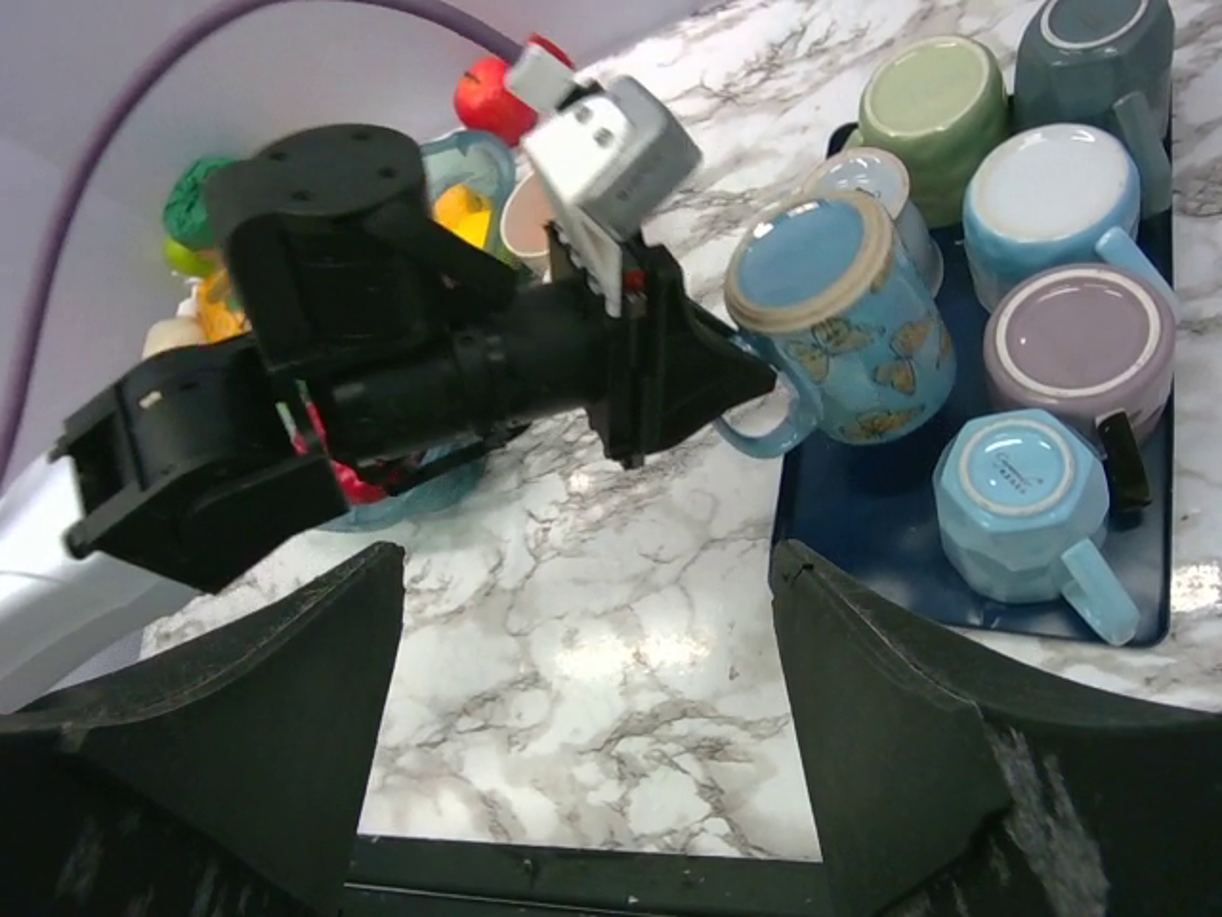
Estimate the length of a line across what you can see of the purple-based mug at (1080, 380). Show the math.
Actual size ≈ 8.7 cm
Edges: (987, 362), (1166, 398)
Size in the image = √((1166 - 987)² + (398 - 362)²) = 183 px
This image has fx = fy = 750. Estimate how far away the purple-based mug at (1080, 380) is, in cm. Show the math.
Depth = focal length · actual size / size in the image = 750 · 8.7 / 183 = 35.7 cm
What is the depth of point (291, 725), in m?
0.097
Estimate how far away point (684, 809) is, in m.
0.478
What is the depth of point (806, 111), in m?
0.599
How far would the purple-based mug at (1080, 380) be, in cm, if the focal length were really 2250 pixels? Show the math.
Depth = focal length · actual size / size in the image = 2250 · 8.7 / 183 = 107.0 cm
